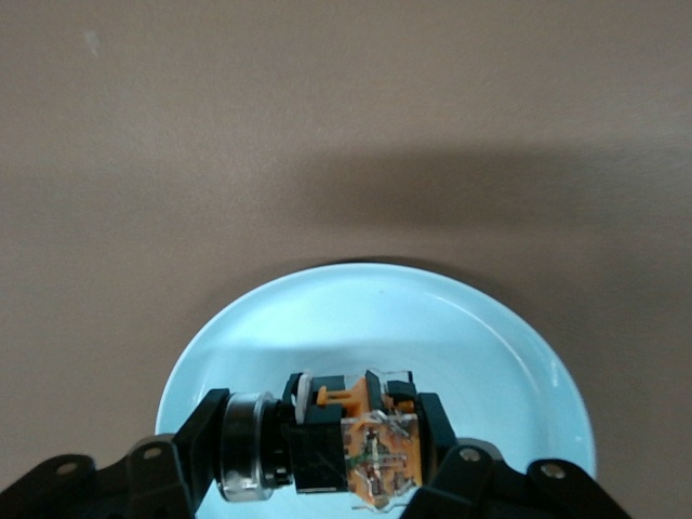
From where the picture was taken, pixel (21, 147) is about 17.8 cm away.
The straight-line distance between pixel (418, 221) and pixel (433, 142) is 3.2 cm.
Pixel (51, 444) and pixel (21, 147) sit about 14.5 cm from each other.
